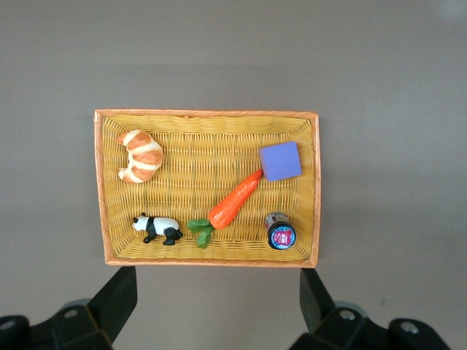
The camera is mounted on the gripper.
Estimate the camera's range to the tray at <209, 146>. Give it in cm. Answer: Its depth is about 55.7 cm.
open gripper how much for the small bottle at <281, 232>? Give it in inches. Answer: Roughly 1.8 in.
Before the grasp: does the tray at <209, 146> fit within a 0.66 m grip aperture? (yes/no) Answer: Yes.
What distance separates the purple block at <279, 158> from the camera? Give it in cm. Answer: 49.7 cm from the camera.
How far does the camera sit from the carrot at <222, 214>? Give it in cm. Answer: 52.8 cm or so.
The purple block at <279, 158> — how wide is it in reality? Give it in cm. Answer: That'd be about 6.5 cm.
